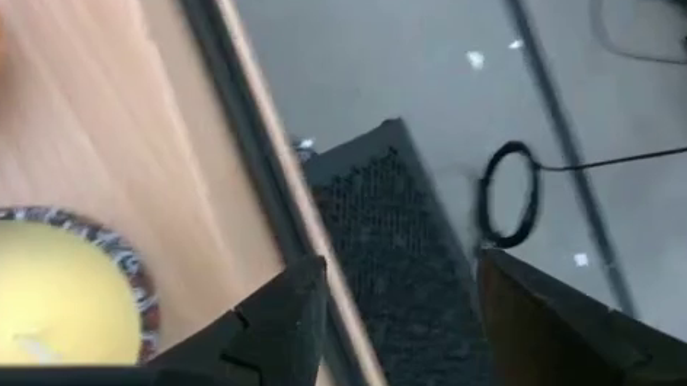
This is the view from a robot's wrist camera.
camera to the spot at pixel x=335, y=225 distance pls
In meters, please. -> 0.62
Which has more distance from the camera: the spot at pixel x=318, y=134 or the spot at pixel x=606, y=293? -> spot at pixel x=606, y=293
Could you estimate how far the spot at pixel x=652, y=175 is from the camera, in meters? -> 1.64
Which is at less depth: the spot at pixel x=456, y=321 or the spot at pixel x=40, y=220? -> spot at pixel x=40, y=220
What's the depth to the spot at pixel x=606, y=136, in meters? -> 1.58
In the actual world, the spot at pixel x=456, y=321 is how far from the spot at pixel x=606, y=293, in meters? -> 1.11
